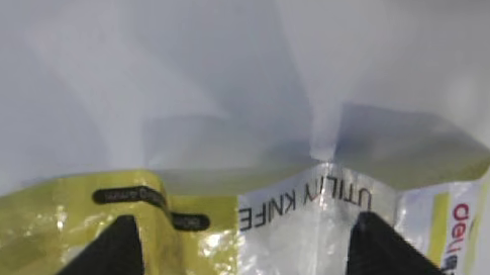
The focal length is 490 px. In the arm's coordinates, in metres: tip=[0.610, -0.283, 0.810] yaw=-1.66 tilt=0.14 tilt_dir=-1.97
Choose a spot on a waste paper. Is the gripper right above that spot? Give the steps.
Waste paper: at (225, 245)
Going straight down, the gripper lands at: (243, 228)
Error right in the image: about -0.005 m
Error up in the image: about -0.001 m
Image right, in the arm's axes = (cos(yaw), sin(yaw)) = (cos(-1.66), sin(-1.66)) = (-0.089, -0.996)
Image up, in the arm's axes = (-sin(yaw), cos(yaw)) = (0.996, -0.089)
Move = error right * image right + error up * image up = -0.005 * (-0.089, -0.996) + (-0.001) * (0.996, -0.089) = (-0.001, 0.005) m
Target = tip + move = (0.610, -0.283) + (-0.001, 0.005) = (0.609, -0.278) m
Length of the move = sqrt((-0.001)^2 + 0.005^2) = 0.005 m
Lined up (within 0.02 m)? 0.005 < 0.02, so yes
